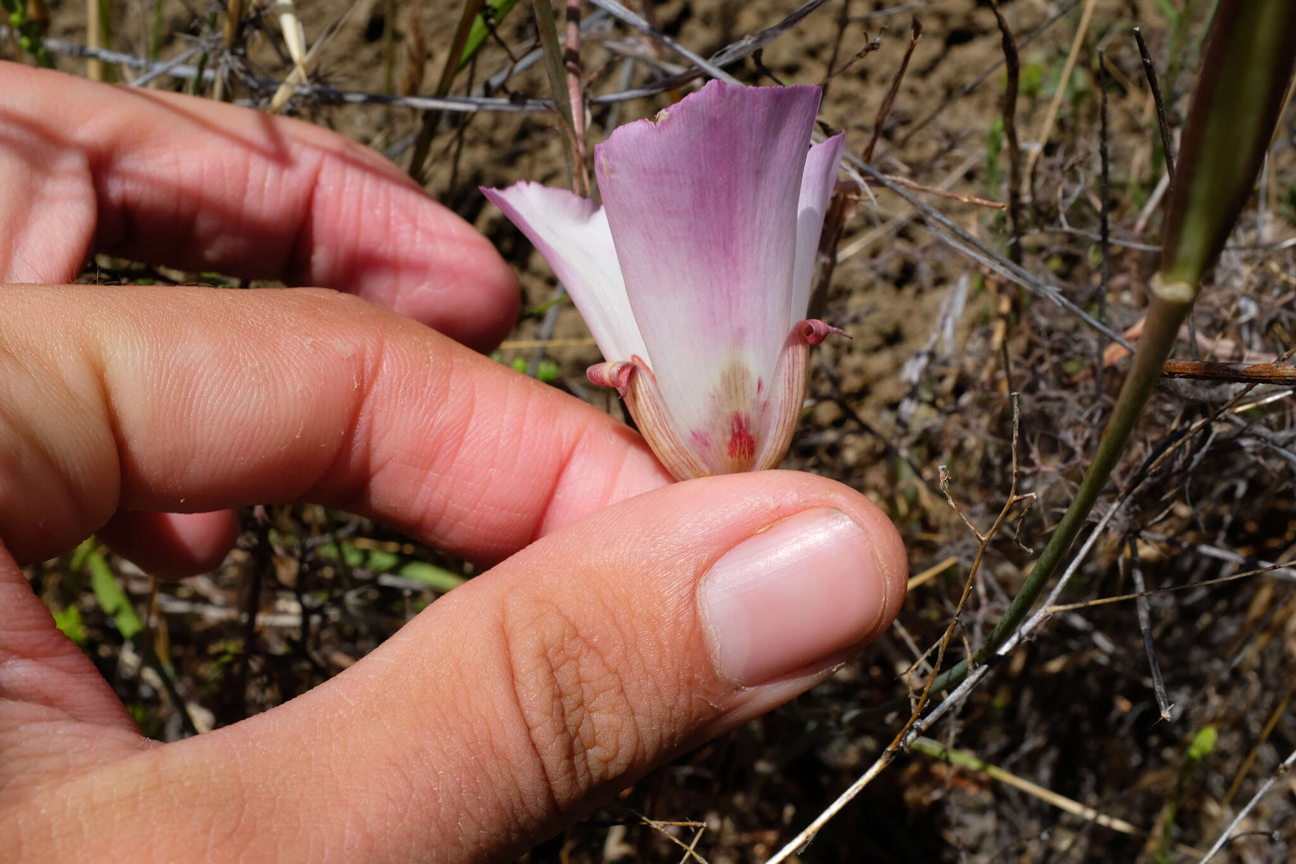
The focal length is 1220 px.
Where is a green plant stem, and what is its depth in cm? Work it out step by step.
Location: (1091, 481)
Opposite edges: (936, 690), (1184, 302)
Size in the image = √((1184 - 936)² + (690 - 302)²) = 460 px
Physical size ≈ 3.9 cm
Depth = focal length · physical size / size in the image = 1220 · 3.9 / 460 = 10.3 cm
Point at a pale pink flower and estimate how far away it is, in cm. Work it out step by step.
Location: (697, 267)
Opposite edges: (697, 92), (701, 473)
Size in the image = √((701 - 697)² + (473 - 92)²) = 381 px
Physical size ≈ 4.2 cm
Depth = focal length · physical size / size in the image = 1220 · 4.2 / 381 = 13.4 cm
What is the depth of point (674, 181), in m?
0.13
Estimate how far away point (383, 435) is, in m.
0.18
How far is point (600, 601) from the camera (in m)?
0.14
